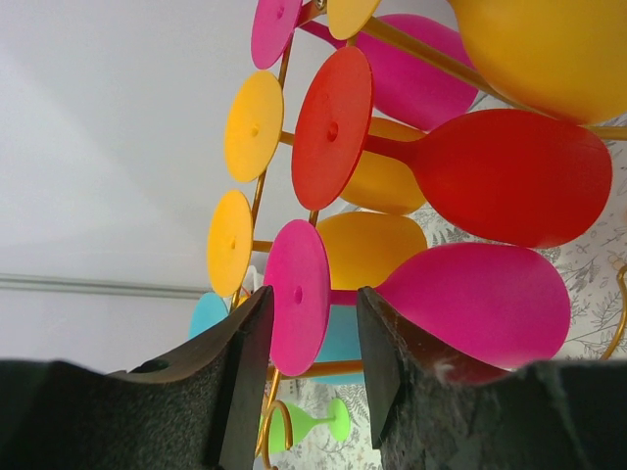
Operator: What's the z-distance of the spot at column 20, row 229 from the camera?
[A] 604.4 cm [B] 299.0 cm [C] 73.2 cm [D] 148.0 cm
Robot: [C]
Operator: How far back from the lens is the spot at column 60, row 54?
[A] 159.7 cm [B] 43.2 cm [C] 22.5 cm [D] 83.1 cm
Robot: [B]
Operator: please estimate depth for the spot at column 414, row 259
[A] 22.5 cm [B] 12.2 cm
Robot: [A]
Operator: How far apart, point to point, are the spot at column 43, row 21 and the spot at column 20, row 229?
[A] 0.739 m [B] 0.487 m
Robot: [B]
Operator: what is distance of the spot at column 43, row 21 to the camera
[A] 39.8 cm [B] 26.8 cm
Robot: [A]
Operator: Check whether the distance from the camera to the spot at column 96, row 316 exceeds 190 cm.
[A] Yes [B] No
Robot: [B]
